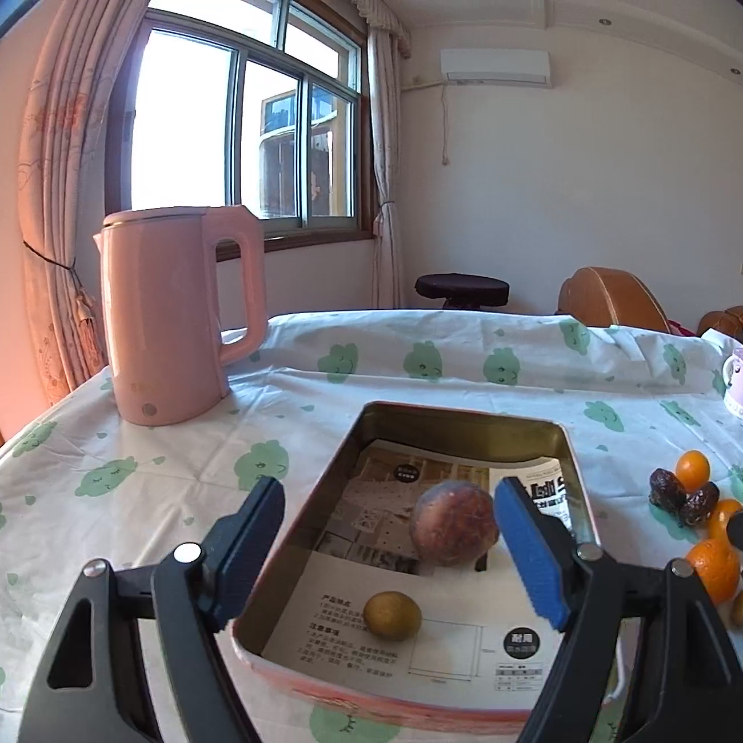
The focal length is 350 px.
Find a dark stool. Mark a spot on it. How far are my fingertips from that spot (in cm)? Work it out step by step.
Where the fingertips would meet: at (387, 482), depth: about 13.1 cm
Dark stool: at (461, 283), depth: about 204.6 cm
Forward = object depth - fingertip depth = 204.6 - 13.1 = 191.5 cm
Right of the fingertips: about 45.2 cm
Down from the fingertips: about -69.3 cm
Total distance = sqrt(forward^2 + right^2 + down^2) = sqrt(191.5^2 + 45.2^2 + (-69.3)^2) = 208.6 cm
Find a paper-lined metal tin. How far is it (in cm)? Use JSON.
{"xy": [567, 452], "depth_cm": 21.0}
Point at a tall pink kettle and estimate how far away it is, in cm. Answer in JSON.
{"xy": [170, 315], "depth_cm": 28.3}
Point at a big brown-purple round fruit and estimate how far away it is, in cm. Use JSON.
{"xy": [454, 530], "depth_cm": 16.0}
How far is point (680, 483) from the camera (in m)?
0.193
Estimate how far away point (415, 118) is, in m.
2.012
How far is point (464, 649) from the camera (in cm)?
13.2
